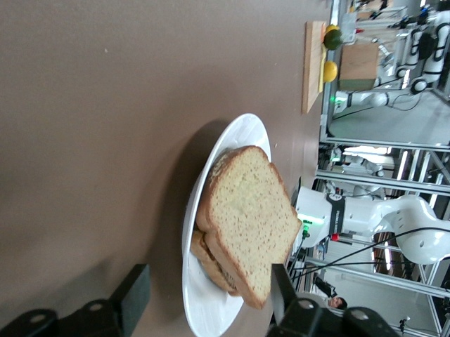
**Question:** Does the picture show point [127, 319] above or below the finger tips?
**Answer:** Point [127, 319] appears below the finger tips in the picture.

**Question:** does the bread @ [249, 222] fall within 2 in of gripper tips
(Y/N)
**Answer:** N

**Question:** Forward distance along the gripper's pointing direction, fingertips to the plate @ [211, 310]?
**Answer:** The plate @ [211, 310] is 9.6 cm ahead.

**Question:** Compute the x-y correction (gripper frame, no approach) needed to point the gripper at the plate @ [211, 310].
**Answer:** You'd move 0.5 cm to the left and 8.4 cm down.

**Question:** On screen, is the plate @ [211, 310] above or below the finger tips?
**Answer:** The plate @ [211, 310] appears below the finger tips in the image.

